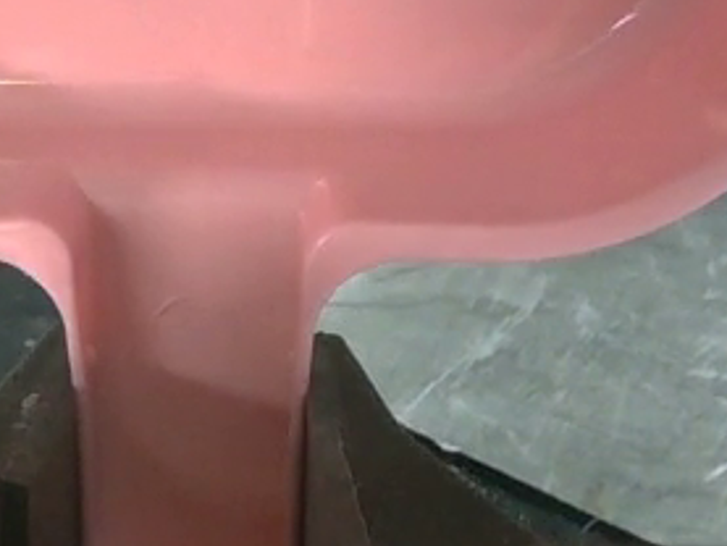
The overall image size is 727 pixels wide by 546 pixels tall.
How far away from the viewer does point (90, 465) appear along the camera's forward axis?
0.12m

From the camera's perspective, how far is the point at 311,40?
0.447 feet

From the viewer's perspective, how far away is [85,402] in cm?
12.2

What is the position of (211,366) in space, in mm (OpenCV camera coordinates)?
(-17, 10, 127)

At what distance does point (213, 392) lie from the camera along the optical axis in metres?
0.13

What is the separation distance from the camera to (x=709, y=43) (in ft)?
0.43

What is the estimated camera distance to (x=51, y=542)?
0.10m

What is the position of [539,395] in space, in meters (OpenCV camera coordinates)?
(0.042, 0.030, 0.290)

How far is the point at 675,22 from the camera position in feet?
0.44

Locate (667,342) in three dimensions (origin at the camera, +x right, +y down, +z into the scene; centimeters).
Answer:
(7.2, 1.6, 28.2)

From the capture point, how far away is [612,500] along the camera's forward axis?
11.88 inches

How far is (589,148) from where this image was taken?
13.0 centimetres

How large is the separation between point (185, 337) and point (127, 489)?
0.76 inches
